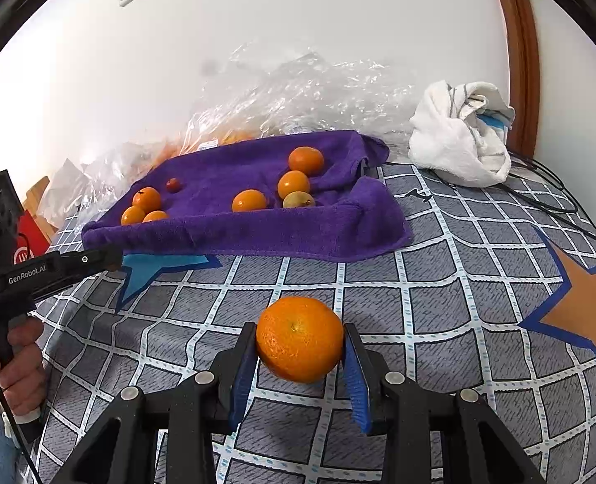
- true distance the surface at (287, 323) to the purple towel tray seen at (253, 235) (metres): 0.109
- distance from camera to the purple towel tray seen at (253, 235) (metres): 0.199
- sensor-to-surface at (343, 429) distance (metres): 0.093
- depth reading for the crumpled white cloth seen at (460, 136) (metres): 0.212
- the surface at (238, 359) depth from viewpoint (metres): 0.084
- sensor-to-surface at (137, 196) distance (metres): 0.287
